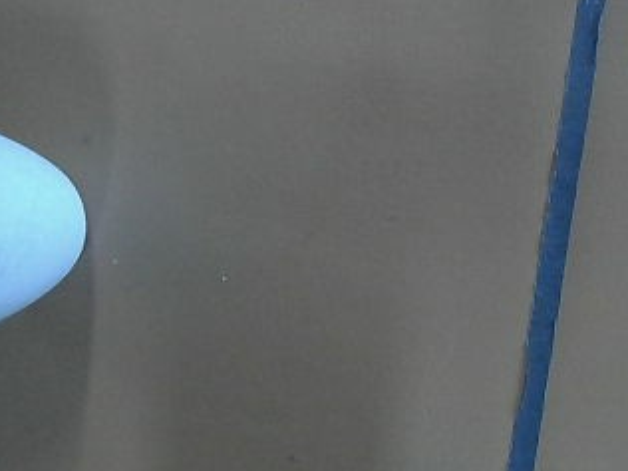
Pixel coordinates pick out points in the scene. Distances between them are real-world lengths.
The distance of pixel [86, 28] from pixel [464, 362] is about 19.1 centimetres.
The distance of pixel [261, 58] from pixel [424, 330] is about 11.9 centimetres.
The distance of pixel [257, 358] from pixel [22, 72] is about 14.2 centimetres.
